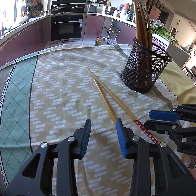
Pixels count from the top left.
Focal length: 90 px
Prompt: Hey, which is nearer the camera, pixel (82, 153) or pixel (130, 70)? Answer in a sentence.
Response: Looking at pixel (82, 153) and pixel (130, 70), the camera sits closer to pixel (82, 153).

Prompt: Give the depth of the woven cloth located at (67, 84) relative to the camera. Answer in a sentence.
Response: The camera depth at the woven cloth located at (67, 84) is 174 millimetres.

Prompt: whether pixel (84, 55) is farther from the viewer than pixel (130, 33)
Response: No

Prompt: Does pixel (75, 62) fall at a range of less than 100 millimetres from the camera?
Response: No

